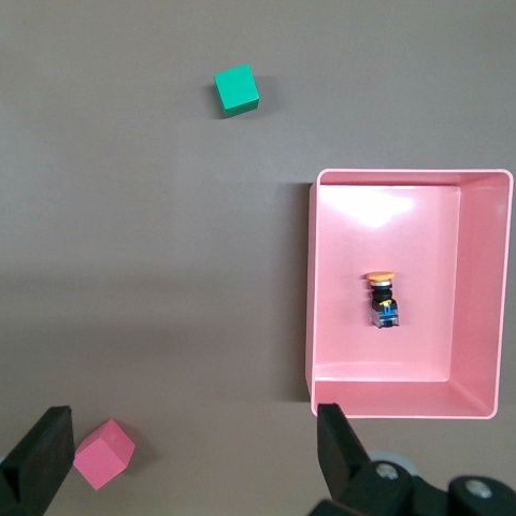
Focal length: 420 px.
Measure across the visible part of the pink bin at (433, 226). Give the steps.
Physical size: about 25.2 cm
Opposite edges: (309, 290), (503, 295)
Size in the image = sqrt((503 - 309)^2 + (295 - 290)^2) = 194 px
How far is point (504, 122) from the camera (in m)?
0.591
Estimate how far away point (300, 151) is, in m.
0.603
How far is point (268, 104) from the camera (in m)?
0.598
